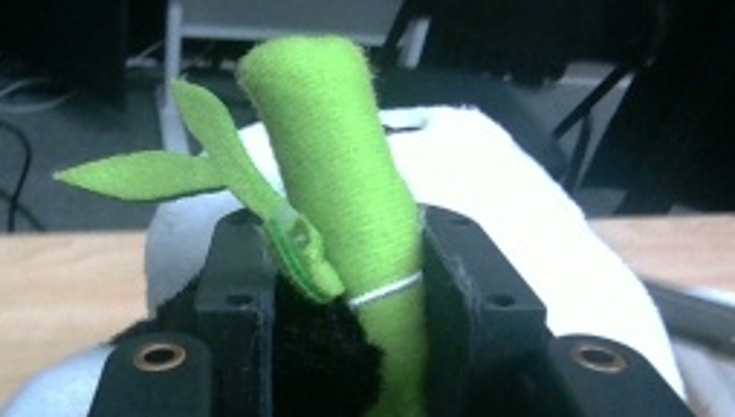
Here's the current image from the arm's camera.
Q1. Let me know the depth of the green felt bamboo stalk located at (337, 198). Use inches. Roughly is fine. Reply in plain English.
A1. The camera is separated from the green felt bamboo stalk located at (337, 198) by 4 inches.

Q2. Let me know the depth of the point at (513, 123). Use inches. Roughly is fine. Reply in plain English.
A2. The camera is separated from the point at (513, 123) by 50 inches.

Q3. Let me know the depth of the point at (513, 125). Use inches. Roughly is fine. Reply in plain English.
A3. The camera is separated from the point at (513, 125) by 50 inches.

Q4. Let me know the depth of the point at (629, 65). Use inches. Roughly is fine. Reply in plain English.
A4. The camera is separated from the point at (629, 65) by 43 inches.

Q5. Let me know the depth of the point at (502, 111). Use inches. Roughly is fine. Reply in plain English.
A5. The camera is separated from the point at (502, 111) by 51 inches.

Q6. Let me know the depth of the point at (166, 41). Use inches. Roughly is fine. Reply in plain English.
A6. The camera is separated from the point at (166, 41) by 66 inches.

